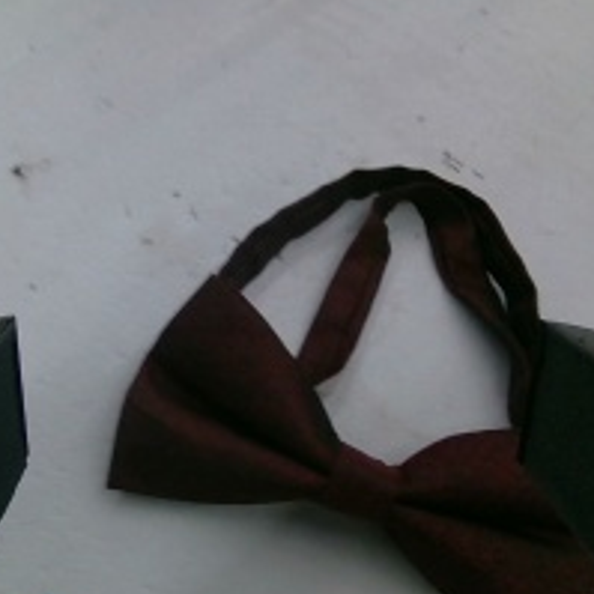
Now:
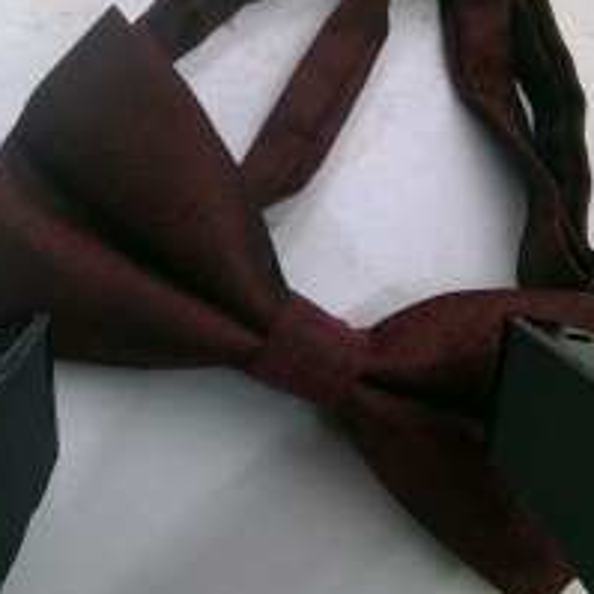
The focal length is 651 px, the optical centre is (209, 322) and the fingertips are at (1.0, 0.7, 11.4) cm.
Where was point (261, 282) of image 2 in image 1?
[321, 440]
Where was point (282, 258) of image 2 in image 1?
[333, 418]
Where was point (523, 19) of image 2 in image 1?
[485, 234]
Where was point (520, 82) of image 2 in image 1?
[492, 274]
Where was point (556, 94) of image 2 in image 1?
[516, 284]
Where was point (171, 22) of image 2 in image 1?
[242, 266]
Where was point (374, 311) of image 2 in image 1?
[403, 452]
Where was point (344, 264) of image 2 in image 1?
[379, 418]
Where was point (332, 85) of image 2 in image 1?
[355, 293]
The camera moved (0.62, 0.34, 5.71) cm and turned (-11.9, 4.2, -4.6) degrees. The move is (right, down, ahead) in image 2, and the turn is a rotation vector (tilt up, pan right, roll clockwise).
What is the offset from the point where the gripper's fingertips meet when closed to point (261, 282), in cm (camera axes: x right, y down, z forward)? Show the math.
Match in image 1: (321, 440)
Lens distortion: small
Without the rotation = (321, 440) rotated by (11.9, -4.2, 4.6) degrees = (267, 310)
Parallax in y = 310 − 282 = 28 px
Pixels from centre = 310 − 322 = -12 px
Depth = (focal length × move down − pixels from centre × move ahead) ÷ parallax = (651 × 0.34 − (-12) × 5.71) ÷ 28 = (221.34 − (-68.52)) ÷ 28 = 289.86 ÷ 28 = 10.4 cm
Right of the camera = (x − centre x) × depth ÷ focal length = (261 − 209) × 10.4 ÷ 651 = 0.8 cm
Down from the camera = (y − centre y) × depth ÷ focal length = (282 − 322) × 10.4 ÷ 651 = -0.6 cm
Offset = (right, down, depth) − fingertips = (0.8, -0.6, 10.4) − (1.0, 0.7, 11.4) = (-0.2, -1.3, -1.0) cm
Between the fingers? maybe
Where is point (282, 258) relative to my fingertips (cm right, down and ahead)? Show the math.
Match in image 1: (333, 418)
Lens distortion: small
Without the rotation = (333, 418) rotated by (11.9, -4.2, 4.6) degrees = (281, 289)
Parallax in y = 289 − 258 = 31 px
Pixels from centre = 289 − 322 = -33 px
Depth = (focal length × move down − pixels from centre × move ahead) ÷ parallax = (651 × 0.34 − (-33) × 5.71) ÷ 31 = (221.34 − (-188.43)) ÷ 31 = 409.77 ÷ 31 = 13.2 cm
Right of the camera = (x − centre x) × depth ÷ focal length = (282 − 209) × 13.2 ÷ 651 = 1.5 cm
Down from the camera = (y − centre y) × depth ÷ focal length = (258 − 322) × 13.2 ÷ 651 = -1.3 cm
Offset = (right, down, depth) − fingertips = (1.5, -1.3, 13.2) − (1.0, 0.7, 11.4) = (0.5, -2.0, 1.8) cm
Between the fingers? no
